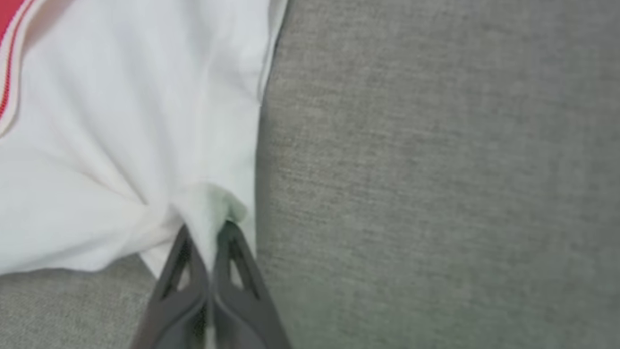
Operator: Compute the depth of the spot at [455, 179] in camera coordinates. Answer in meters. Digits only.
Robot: 0.133
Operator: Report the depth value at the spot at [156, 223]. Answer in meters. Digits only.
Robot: 0.109
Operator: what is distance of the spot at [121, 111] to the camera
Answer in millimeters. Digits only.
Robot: 121
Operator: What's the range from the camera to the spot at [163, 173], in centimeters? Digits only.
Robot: 11.5
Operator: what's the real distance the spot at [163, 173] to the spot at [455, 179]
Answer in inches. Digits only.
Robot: 3.2
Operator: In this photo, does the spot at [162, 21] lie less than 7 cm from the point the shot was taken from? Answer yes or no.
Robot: No.
